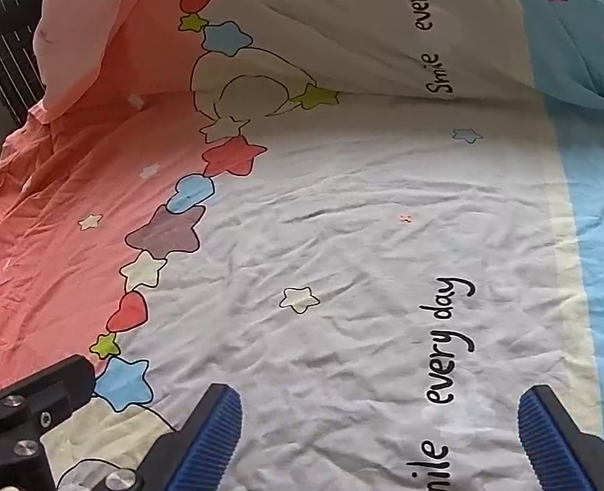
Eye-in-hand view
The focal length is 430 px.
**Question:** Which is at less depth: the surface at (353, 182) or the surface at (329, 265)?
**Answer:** the surface at (329, 265)

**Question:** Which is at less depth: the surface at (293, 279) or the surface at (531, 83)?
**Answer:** the surface at (293, 279)

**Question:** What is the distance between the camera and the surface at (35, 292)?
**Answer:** 45.0 cm

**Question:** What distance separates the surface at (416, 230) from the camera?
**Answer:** 40.1 cm

